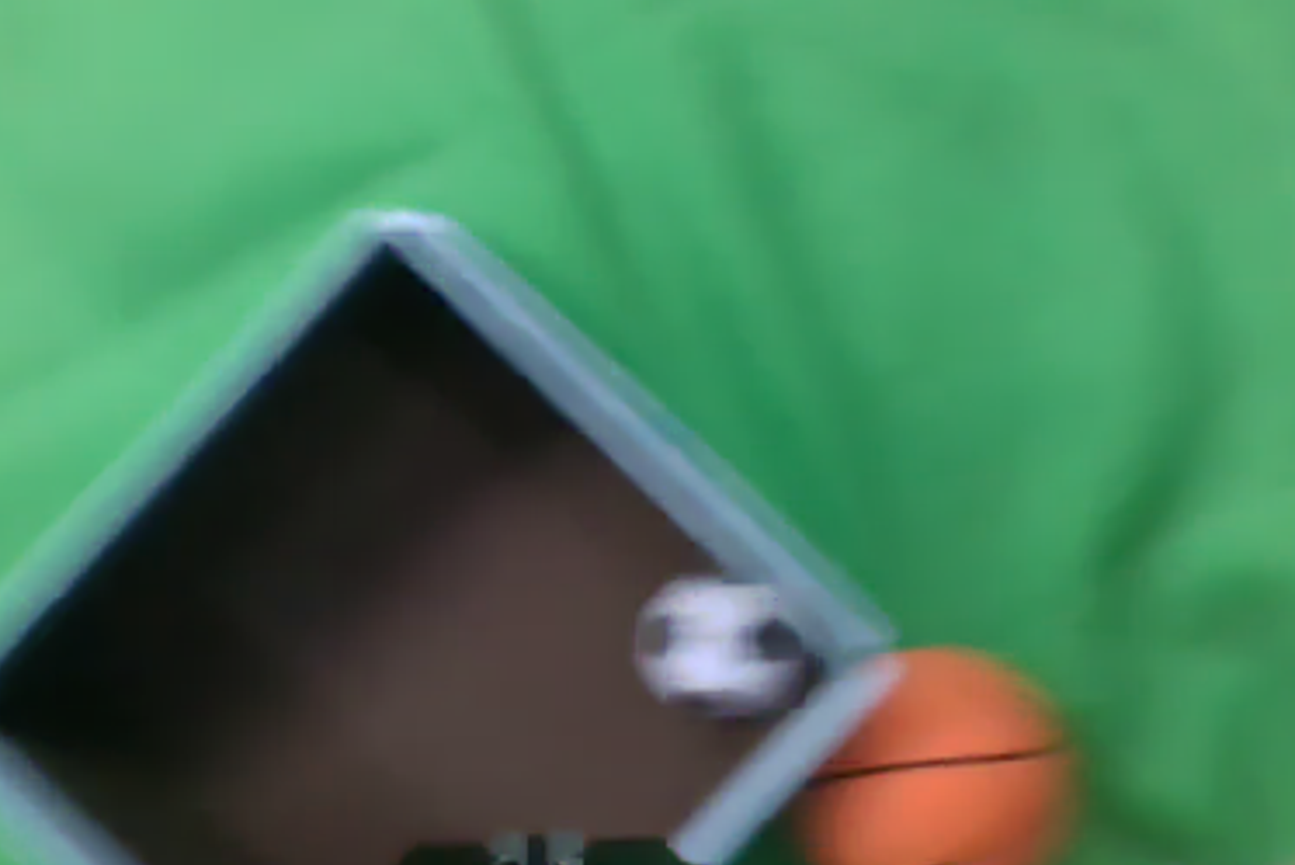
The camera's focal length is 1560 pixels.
Operator: Looking at the black-and-white ball, how wide is it?
Robot: 0.031m
Operator: What distance separates the box located at (289, 675) from the camera?
Robot: 0.399m
